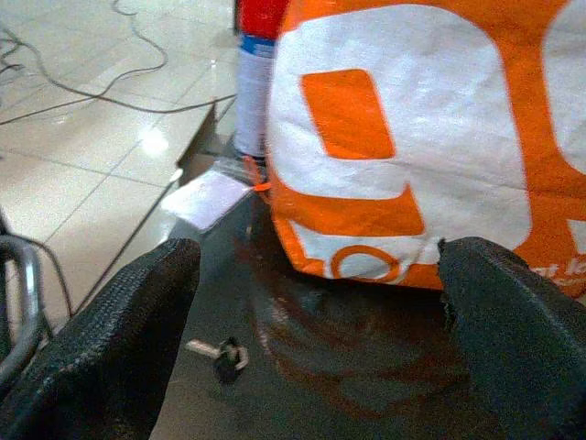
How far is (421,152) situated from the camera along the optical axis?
23.3 cm

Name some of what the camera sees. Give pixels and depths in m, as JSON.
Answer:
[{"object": "keys", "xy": [222, 356], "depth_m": 0.271}]

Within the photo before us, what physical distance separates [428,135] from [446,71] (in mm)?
37

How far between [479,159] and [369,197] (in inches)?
2.87

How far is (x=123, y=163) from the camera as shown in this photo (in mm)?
1169

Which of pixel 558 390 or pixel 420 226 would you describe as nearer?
pixel 558 390

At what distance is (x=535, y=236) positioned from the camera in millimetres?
257

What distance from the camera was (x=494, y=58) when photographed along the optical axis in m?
0.196

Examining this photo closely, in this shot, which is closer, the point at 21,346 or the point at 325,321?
the point at 325,321

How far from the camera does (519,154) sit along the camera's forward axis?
0.724 ft

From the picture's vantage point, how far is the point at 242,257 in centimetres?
34.0

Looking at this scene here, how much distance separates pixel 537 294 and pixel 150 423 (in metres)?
0.077

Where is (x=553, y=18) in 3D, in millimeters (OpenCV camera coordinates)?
(127, -97, 180)

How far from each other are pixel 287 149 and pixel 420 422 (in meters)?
0.215

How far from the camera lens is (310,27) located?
228 millimetres

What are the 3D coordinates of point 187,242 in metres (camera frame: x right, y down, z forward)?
(-0.028, 0.006, 0.097)

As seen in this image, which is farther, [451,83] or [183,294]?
[451,83]

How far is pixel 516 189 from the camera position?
235 millimetres
